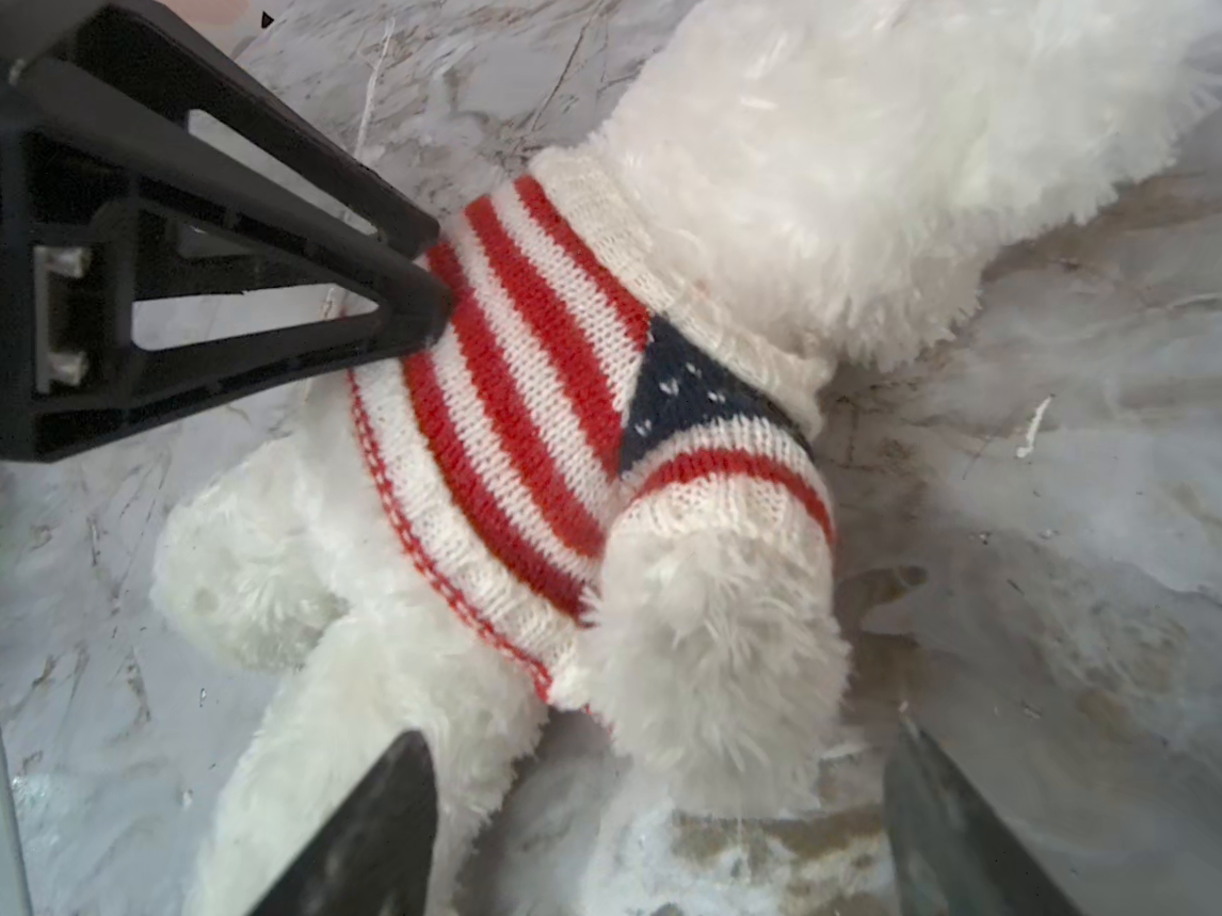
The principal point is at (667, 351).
What would the coordinates of the teddy bear be in the camera's reference frame (x right, y down, z forward), in centimetres? (-2.7, 3.2, 14.9)
What is the position of the paw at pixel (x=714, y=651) in centimetres, measured from the camera along the axes x right, y down, z forward? (1.0, 4.8, 12.6)
